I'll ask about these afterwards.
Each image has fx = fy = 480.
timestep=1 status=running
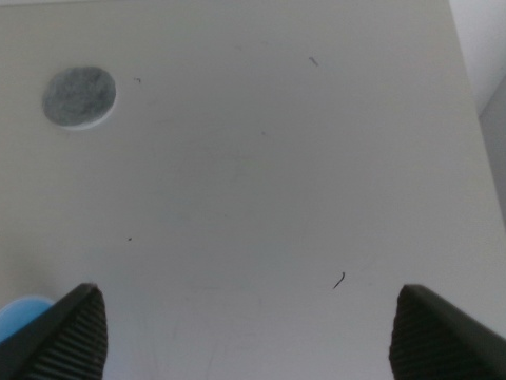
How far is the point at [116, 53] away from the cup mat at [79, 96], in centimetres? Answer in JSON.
{"result_cm": 7.5}
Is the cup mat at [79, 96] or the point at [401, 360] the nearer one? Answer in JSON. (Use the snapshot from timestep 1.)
{"result": "point at [401, 360]"}
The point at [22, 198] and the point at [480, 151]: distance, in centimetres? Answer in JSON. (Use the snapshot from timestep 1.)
{"result_cm": 48.2}
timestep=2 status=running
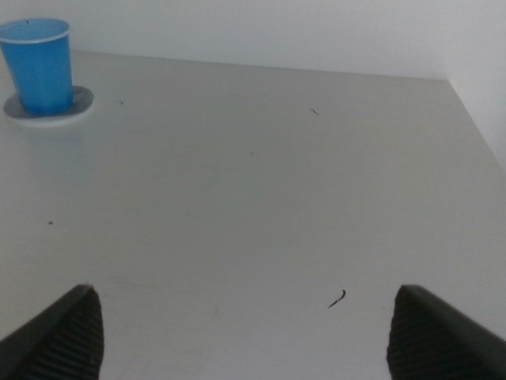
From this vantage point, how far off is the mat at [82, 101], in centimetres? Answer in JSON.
{"result_cm": 50.3}
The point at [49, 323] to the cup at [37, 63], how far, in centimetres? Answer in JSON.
{"result_cm": 41.0}
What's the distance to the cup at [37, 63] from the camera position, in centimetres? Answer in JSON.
{"result_cm": 43.7}
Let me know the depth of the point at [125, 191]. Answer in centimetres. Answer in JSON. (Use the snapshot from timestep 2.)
{"result_cm": 38.1}
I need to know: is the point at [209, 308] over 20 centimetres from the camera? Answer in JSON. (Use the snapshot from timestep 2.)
{"result": true}
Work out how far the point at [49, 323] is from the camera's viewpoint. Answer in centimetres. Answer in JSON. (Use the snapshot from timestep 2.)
{"result_cm": 9.0}
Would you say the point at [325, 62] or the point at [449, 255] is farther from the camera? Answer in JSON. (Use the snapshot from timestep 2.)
{"result": "point at [325, 62]"}
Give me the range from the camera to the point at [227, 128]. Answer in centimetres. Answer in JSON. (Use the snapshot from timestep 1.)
{"result_cm": 53.2}
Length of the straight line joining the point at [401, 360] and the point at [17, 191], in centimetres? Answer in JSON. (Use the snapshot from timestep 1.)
{"result_cm": 49.6}
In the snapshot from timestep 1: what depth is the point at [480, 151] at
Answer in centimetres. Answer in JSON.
{"result_cm": 49.8}
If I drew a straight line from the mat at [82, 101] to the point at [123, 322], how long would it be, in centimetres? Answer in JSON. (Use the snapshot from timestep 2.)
{"result_cm": 30.7}
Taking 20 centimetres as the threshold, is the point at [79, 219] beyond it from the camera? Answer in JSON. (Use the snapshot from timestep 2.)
{"result": true}
